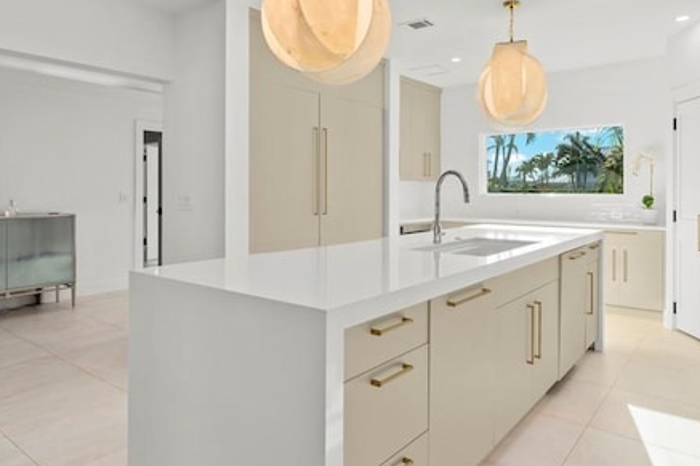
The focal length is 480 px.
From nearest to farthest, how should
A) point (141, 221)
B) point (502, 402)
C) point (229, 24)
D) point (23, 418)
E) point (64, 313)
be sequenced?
point (502, 402)
point (23, 418)
point (229, 24)
point (64, 313)
point (141, 221)

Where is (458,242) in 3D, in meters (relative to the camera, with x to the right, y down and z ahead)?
(0.62, 0.05, 2.63)

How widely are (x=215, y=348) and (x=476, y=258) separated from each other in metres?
1.05

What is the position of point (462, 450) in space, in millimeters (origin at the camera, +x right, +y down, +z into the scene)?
(427, 810, 1810)

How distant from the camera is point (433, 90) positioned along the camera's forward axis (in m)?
6.28

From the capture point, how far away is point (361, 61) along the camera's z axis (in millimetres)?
1852

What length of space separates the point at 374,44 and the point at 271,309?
1.11 metres

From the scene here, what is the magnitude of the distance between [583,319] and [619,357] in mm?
494

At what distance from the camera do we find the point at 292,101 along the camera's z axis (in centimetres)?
393

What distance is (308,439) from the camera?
4.09ft

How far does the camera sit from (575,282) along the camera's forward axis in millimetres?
2913

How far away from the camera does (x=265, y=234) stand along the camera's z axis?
3847 mm

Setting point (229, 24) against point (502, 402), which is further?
point (229, 24)

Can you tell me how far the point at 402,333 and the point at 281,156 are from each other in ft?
8.87

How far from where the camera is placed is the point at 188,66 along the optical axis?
381 centimetres

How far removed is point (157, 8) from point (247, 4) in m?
0.73

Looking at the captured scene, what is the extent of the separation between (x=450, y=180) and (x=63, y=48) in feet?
14.7

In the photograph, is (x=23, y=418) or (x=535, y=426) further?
(x=23, y=418)

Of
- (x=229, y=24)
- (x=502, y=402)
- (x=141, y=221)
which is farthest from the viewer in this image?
(x=141, y=221)

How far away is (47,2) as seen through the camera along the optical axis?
3290 mm

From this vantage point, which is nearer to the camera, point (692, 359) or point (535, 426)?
point (535, 426)

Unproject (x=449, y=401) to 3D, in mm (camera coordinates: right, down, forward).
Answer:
(360, 594, 1713)

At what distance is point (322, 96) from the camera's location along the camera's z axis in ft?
13.7
